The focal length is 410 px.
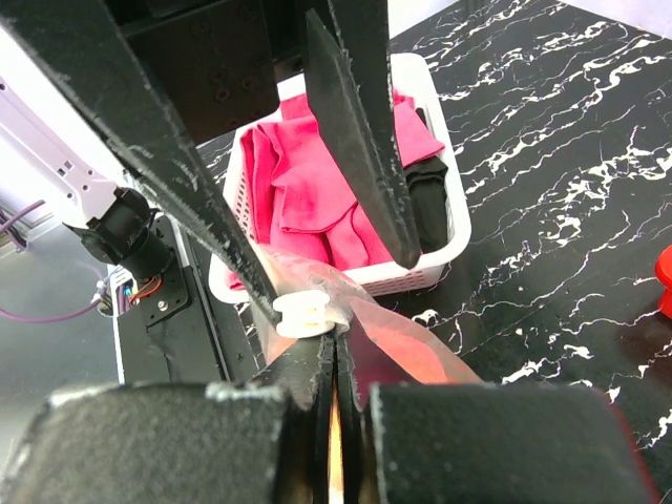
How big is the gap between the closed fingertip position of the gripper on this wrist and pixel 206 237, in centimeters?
5.7

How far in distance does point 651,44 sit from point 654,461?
55.8 centimetres

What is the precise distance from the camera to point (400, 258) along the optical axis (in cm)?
12.7

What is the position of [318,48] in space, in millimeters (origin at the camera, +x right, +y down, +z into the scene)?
(-6, -56, 111)

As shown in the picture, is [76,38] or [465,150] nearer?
[76,38]

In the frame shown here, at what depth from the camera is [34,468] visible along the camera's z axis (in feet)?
0.097

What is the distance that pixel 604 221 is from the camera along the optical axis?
1.455 feet

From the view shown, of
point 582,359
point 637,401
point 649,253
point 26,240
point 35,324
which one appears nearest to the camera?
point 637,401

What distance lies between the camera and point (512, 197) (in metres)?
0.495

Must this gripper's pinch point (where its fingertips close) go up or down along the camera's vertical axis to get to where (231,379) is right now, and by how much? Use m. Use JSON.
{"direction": "down", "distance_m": 0.122}

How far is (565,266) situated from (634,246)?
0.231 feet

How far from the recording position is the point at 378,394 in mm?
34

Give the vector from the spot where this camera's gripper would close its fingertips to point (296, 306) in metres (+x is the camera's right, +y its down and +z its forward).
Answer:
(-0.010, -0.006, -0.037)

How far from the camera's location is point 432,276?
420mm

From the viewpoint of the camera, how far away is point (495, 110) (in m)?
0.591

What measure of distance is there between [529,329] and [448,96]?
1.316 ft

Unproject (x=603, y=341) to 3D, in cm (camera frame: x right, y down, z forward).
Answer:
(24.3, 7.9, 37.6)

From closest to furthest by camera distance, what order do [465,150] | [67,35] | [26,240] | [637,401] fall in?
1. [67,35]
2. [637,401]
3. [465,150]
4. [26,240]

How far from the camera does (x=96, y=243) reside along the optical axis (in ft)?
1.633

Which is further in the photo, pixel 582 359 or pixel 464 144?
pixel 464 144

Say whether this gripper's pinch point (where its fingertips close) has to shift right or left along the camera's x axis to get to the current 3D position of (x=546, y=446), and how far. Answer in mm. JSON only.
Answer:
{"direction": "right", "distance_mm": 17}

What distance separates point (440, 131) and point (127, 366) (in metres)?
0.474

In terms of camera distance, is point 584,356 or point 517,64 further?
point 517,64

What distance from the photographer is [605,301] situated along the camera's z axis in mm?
395

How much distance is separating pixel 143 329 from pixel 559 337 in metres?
0.499

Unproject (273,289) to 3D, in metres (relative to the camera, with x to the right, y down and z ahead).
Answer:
(-0.019, 0.009, 0.117)
